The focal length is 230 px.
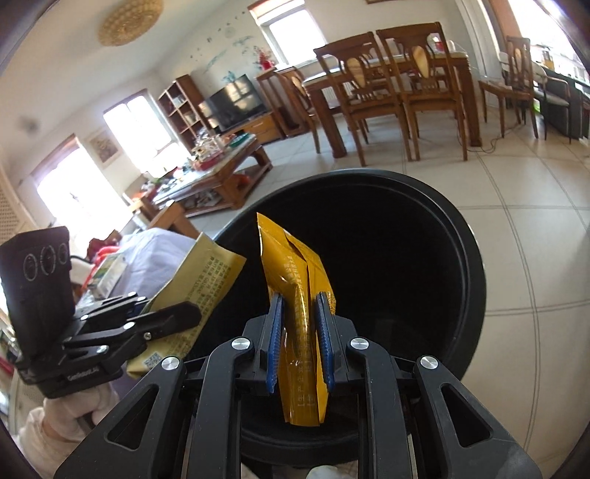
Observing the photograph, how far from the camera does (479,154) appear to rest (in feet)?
3.819

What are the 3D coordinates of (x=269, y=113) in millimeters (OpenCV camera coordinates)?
(-379, -1906, 2853)

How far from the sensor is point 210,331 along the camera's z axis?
0.212m

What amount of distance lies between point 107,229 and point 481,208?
4251mm

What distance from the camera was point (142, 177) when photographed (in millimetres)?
3061

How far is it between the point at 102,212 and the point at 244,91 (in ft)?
9.445

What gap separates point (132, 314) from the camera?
146 millimetres

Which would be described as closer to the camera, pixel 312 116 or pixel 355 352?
pixel 355 352

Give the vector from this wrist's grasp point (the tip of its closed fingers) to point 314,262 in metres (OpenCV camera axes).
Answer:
(0.010, -0.027, 0.010)

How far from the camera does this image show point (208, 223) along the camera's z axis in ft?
6.957

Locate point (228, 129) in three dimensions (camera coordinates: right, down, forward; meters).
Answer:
(-1.147, -2.011, 3.420)

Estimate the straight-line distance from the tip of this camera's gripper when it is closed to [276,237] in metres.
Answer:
0.045

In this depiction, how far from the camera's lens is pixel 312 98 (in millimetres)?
1588

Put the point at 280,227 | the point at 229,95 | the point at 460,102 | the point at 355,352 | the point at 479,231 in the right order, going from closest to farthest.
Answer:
1. the point at 355,352
2. the point at 280,227
3. the point at 479,231
4. the point at 460,102
5. the point at 229,95

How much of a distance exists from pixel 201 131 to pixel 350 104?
10.656 ft

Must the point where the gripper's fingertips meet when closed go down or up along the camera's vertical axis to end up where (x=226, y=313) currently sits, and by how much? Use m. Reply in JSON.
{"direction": "down", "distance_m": 0.036}

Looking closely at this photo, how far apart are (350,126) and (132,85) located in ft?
14.021

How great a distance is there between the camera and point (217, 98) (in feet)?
9.932

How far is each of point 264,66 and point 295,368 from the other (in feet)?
11.265

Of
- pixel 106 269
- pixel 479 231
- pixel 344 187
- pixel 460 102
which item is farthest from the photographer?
pixel 460 102

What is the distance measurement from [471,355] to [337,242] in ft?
0.645

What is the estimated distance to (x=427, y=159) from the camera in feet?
4.472

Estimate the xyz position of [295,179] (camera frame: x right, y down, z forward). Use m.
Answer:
(-0.006, -0.590, 1.941)

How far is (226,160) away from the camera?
6.084ft

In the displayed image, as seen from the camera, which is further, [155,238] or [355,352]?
[155,238]

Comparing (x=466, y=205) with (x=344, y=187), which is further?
(x=466, y=205)

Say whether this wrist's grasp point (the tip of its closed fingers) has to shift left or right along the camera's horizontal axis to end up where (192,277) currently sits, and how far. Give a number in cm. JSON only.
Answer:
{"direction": "left", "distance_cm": 7.0}
